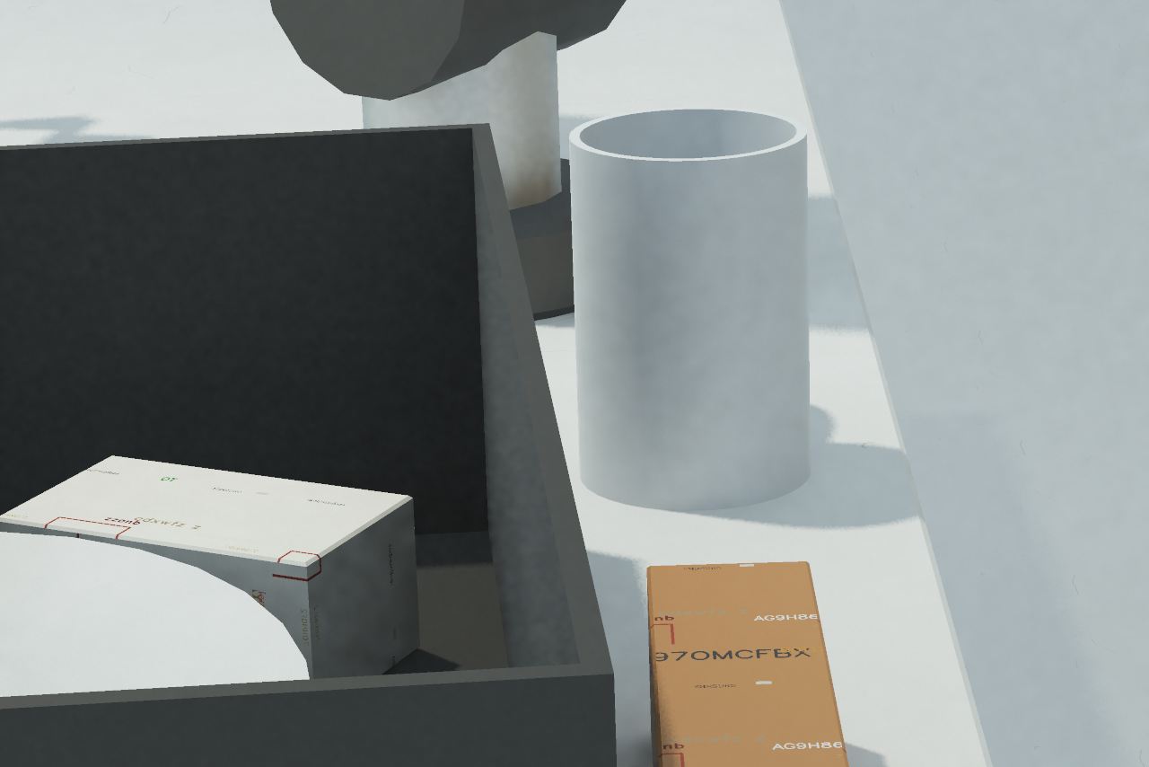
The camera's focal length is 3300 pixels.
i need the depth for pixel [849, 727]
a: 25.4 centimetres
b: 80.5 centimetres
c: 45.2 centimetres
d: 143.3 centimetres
b

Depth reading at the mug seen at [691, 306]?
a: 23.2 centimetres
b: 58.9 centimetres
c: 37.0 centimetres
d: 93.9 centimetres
d

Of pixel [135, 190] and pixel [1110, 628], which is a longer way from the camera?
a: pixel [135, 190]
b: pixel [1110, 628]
b

